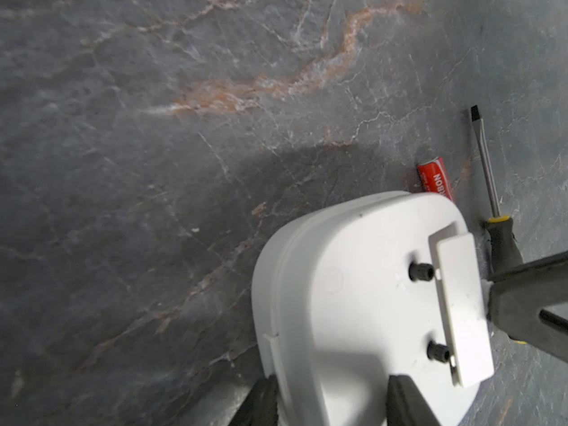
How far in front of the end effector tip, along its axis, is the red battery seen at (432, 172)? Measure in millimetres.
Approximately 100 millimetres.
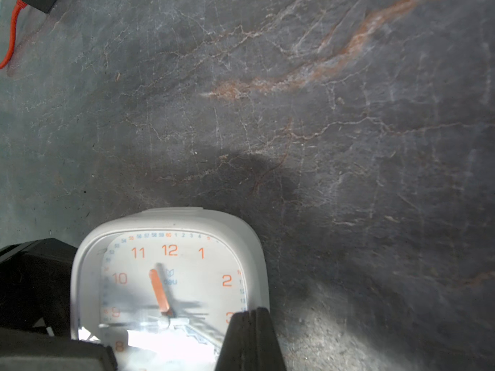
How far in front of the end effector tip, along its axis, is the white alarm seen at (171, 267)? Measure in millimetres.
Approximately 29 millimetres.
